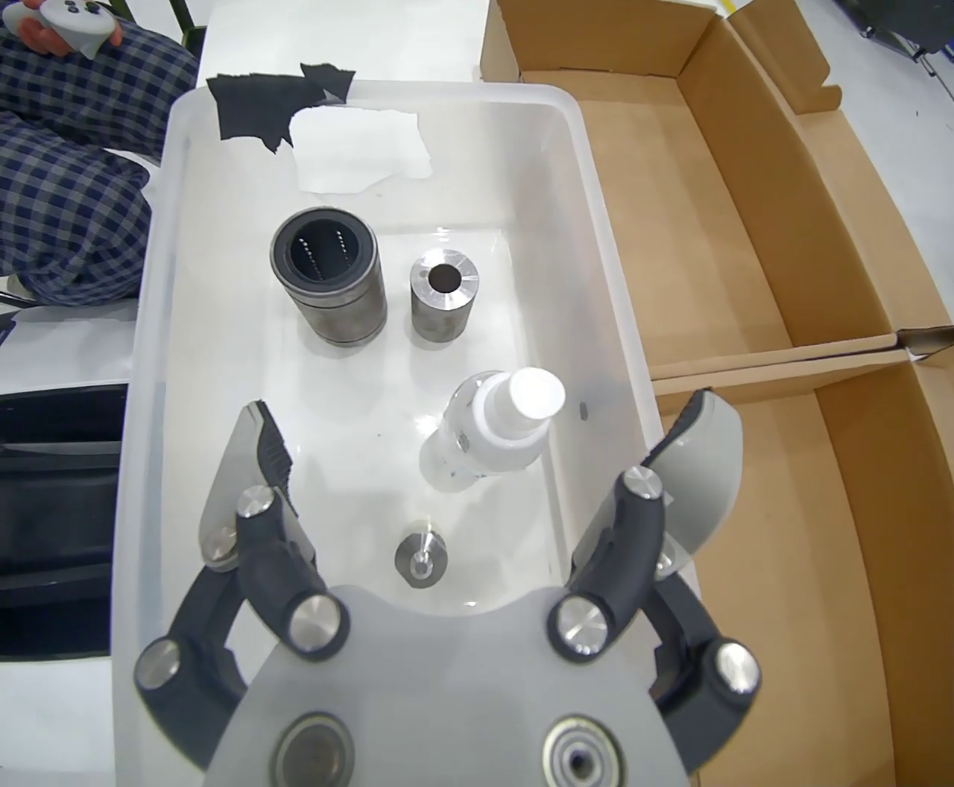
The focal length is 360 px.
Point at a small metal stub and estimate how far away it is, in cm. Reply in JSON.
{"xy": [419, 560], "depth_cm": 16.1}
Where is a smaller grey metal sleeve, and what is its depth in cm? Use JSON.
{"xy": [444, 295], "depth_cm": 19.4}
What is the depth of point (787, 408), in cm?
25.1
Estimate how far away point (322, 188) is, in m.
0.216
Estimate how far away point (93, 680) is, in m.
0.345
